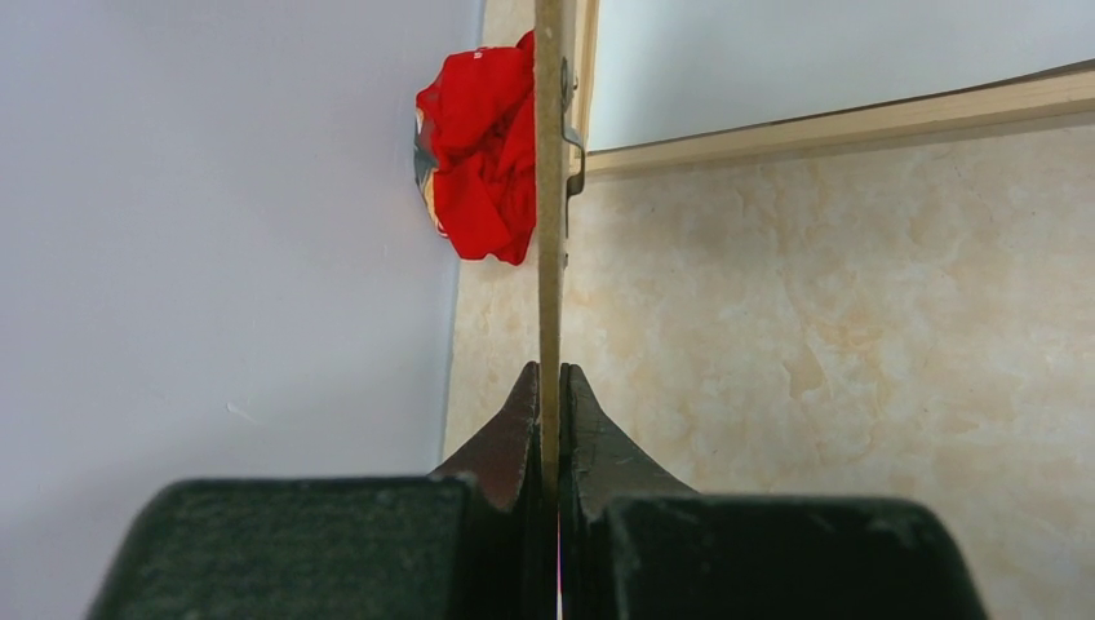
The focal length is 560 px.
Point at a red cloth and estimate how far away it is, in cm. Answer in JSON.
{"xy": [477, 116], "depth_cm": 61.8}
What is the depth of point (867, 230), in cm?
39.2
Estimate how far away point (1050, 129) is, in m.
0.325
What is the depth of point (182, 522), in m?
0.032
